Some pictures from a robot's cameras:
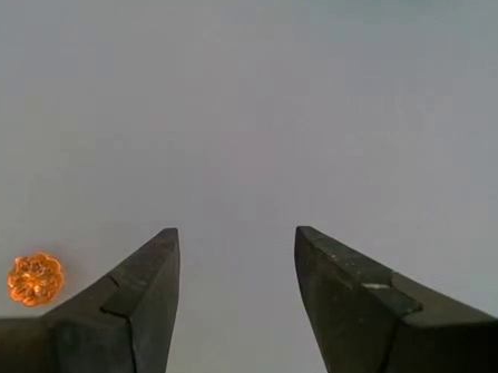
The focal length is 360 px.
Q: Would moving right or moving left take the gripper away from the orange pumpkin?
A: right
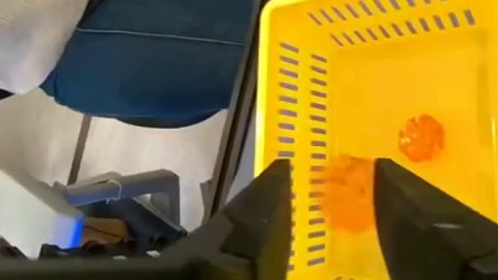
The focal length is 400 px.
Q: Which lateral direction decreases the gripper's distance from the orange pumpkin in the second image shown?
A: right
